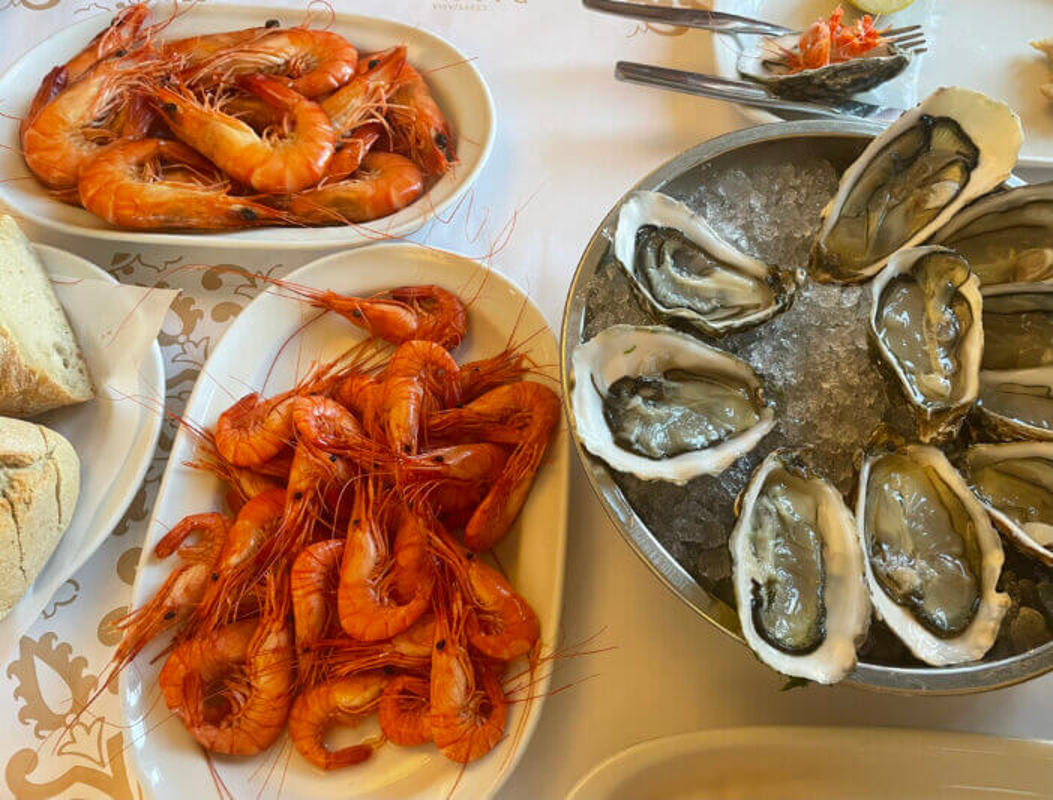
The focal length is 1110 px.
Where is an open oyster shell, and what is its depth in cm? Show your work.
Pixel: (800, 571)
Edges: (776, 451), (818, 682)
Apparent size = √((818 - 776)² + (682 - 451)²) = 235 px
Real size ≈ 10.0 cm
Distance from the camera = focal length · real size / apparent size = 1110 · 10.0 / 235 = 47.2 cm
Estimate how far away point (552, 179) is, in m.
0.67
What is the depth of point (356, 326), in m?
0.63
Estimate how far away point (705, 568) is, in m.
0.50
